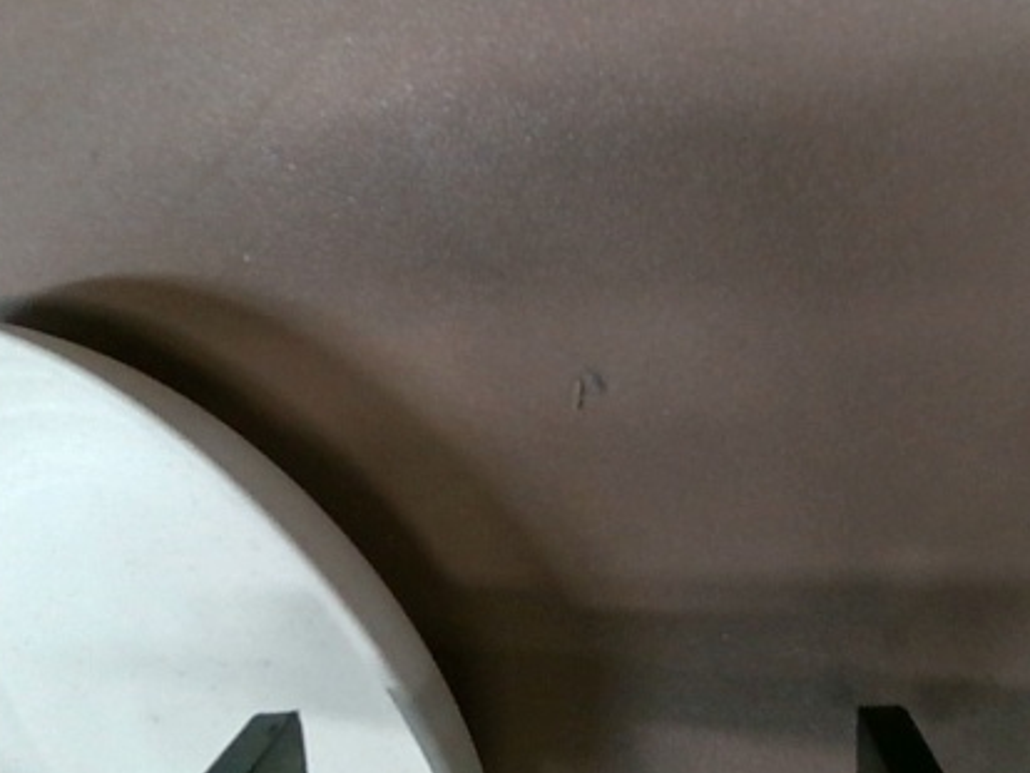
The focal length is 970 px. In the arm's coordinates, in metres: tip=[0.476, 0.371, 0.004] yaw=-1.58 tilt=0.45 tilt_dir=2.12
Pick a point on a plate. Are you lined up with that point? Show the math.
Plate: at (88, 580)
Going straight down, the gripper lands at: (601, 700)
Offset right in the picture ≈ -0.120 m
Offset up in the picture ≈ 0.001 m
Picture right, in the arm's axes = (cos(yaw), sin(yaw)) = (cos(-1.58), sin(-1.58)) = (-0.009, -1.000)
Picture up, in the arm's axes = (-sin(yaw), cos(yaw)) = (1.000, -0.009)
Move = offset right * picture right + offset up * picture up = -0.120 * (-0.009, -1.000) + 0.001 * (1.000, -0.009) = (0.002, 0.120) m
New position = tip + move = (0.476, 0.371) + (0.002, 0.120) = (0.478, 0.491) m
Length of the move = sqrt(0.002^2 + 0.120^2) = 0.120 m
Lined up (within 0.02 m)? 0.120 >= 0.02, so no
